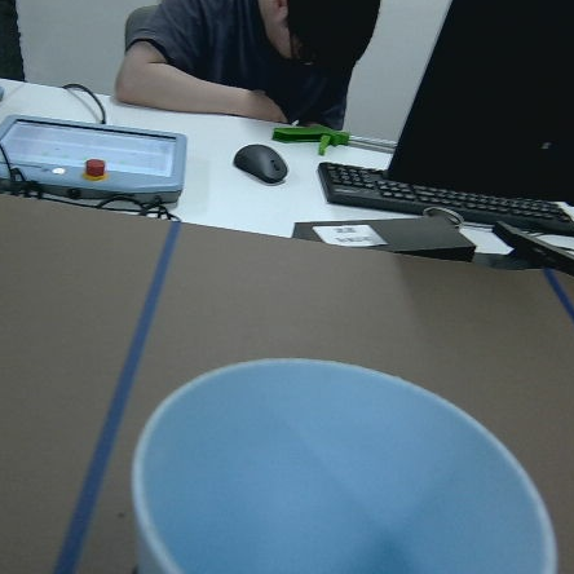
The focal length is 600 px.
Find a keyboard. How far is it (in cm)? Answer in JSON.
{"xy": [358, 186], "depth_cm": 98.0}
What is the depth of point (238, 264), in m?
0.558
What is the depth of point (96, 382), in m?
0.401
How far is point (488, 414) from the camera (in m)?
0.434
